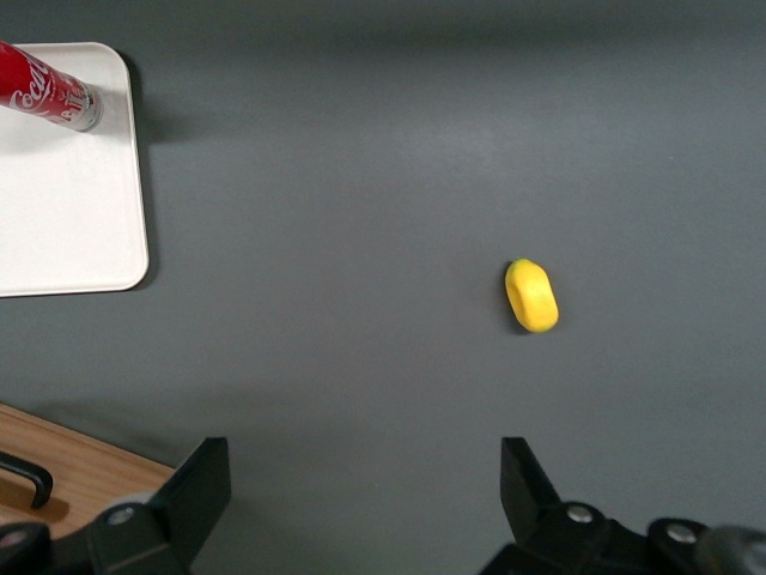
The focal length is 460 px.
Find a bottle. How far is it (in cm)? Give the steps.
Pixel: (49, 86)
Edges: (33, 114), (55, 69)
Span in pixels = √((55 − 33)² + (114 − 69)²) = 50 px
Actual span ≈ 4.7 cm
Distance = focal length × actual span ÷ span in pixels = 460 × 4.7 ÷ 50 = 43.2 cm
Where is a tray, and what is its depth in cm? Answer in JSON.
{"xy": [59, 204], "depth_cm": 50.4}
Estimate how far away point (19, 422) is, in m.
0.49
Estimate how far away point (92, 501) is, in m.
0.46
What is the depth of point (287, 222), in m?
0.52
